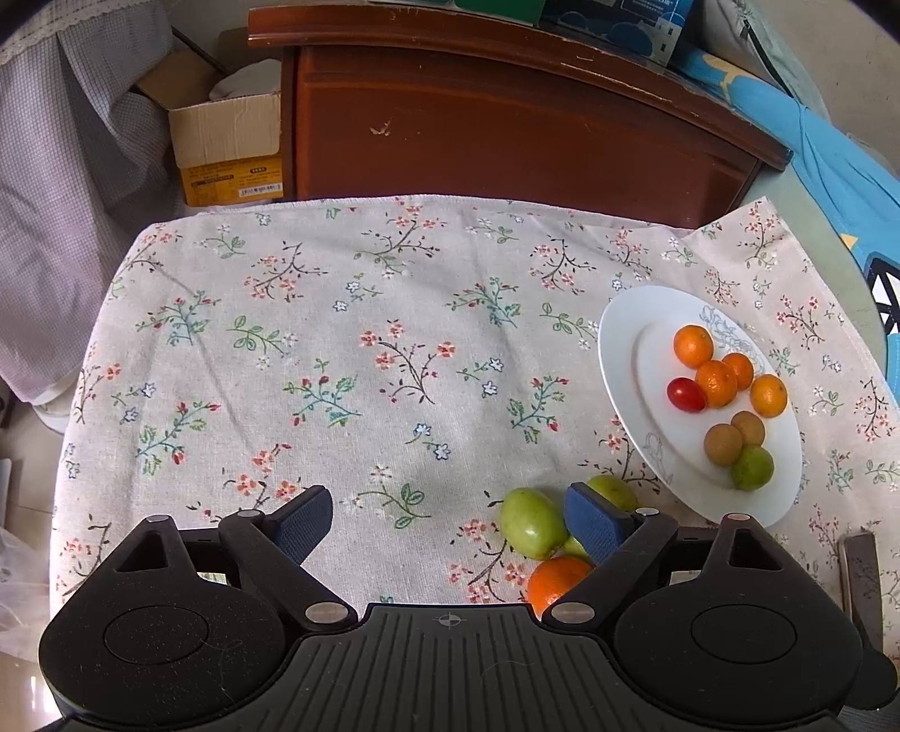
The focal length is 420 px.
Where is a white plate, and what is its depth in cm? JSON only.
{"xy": [639, 324], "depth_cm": 28.6}
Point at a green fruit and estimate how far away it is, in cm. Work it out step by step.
Position in the image: (532, 525)
Opposite edges: (511, 544), (552, 501)
Apparent size = sqrt((552 - 511)**2 + (544 - 501)**2) = 59 px
True size ~ 2.6 cm
Depth = focal length * true size / apparent size = 420 * 2.6 / 59 = 18.5 cm
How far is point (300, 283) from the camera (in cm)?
25.7
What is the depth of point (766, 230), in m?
0.307
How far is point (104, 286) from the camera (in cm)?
33.5
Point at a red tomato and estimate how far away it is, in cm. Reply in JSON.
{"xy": [685, 394], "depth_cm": 24.6}
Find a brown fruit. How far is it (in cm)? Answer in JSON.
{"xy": [751, 428], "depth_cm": 23.2}
